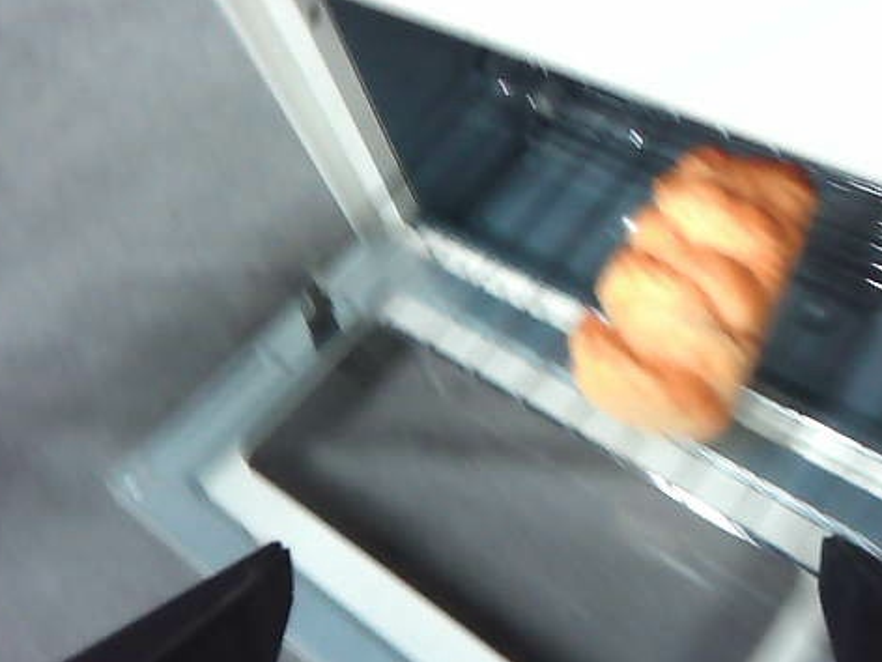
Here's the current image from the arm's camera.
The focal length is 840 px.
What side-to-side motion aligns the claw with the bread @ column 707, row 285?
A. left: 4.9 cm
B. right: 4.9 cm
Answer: B
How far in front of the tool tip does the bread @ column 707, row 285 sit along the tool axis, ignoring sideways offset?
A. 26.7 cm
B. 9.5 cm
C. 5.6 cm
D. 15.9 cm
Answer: D
